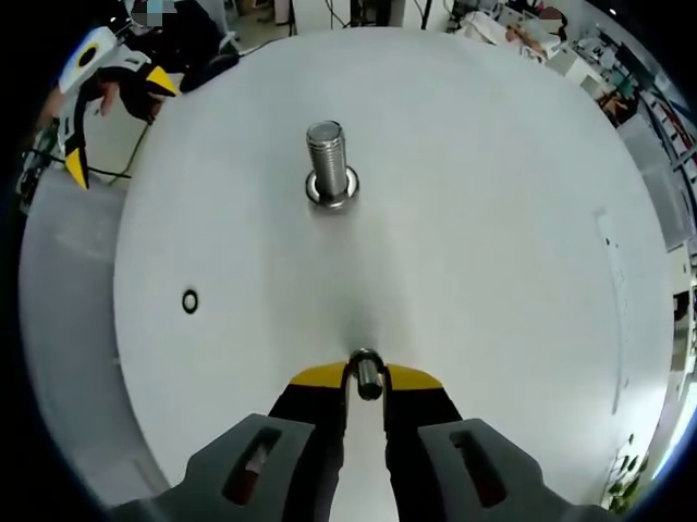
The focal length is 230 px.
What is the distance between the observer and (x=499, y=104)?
19.9 cm

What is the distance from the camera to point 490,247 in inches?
6.12

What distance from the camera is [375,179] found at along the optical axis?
0.167 meters

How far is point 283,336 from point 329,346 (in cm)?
3.1

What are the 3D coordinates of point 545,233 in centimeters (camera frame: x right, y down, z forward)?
(17.2, -3.1, 15.9)

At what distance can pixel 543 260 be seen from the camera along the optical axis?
0.153 metres

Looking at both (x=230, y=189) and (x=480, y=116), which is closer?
(x=230, y=189)

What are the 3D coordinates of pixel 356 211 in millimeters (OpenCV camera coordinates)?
(0, -39, 160)

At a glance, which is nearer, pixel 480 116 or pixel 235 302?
pixel 235 302

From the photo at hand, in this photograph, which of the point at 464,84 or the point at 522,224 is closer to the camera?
the point at 522,224

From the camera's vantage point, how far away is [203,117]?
192 mm

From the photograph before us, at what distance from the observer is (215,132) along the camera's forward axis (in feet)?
0.605

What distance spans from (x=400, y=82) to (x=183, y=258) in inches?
11.21

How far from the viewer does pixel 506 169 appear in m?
0.173

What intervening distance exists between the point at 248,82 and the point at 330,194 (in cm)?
24.1

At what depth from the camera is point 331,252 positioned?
0.505ft

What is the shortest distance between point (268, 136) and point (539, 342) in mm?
297
